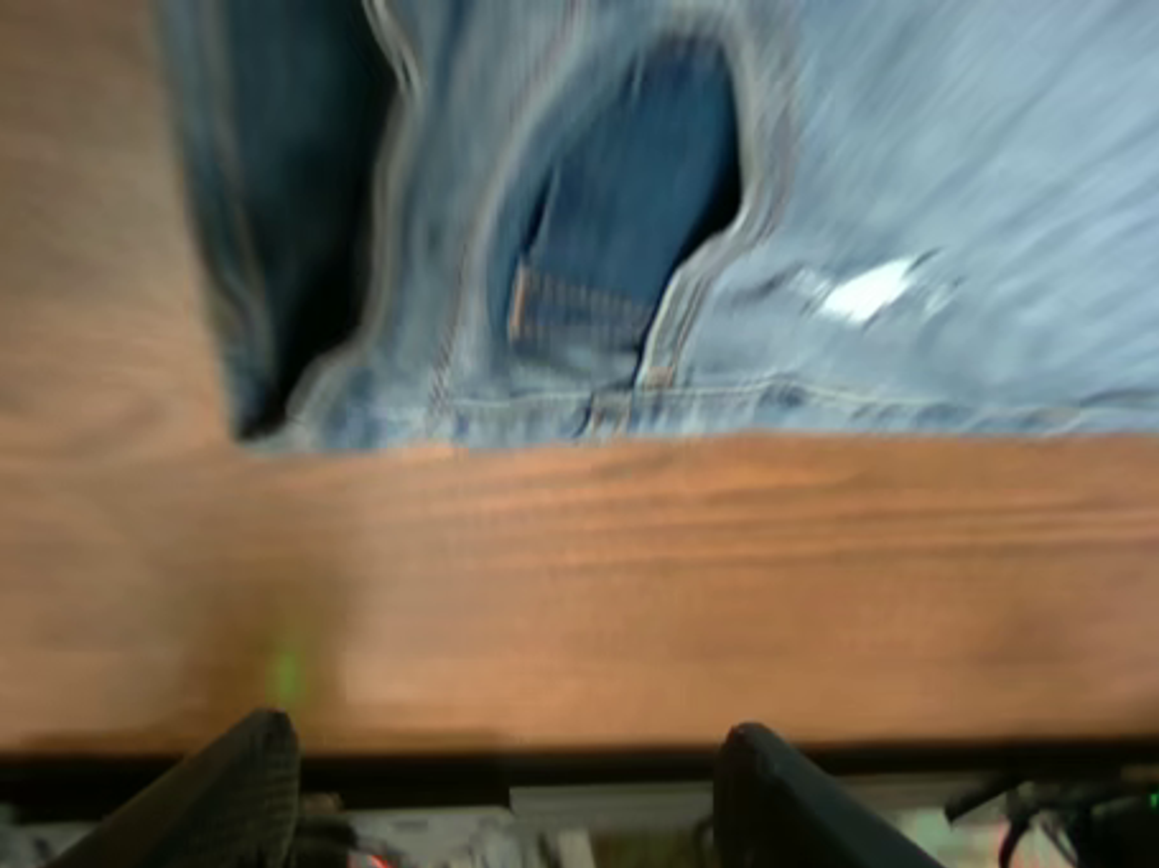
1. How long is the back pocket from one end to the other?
about 69 millimetres
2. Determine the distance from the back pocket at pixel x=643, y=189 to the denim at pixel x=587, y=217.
about 12 millimetres
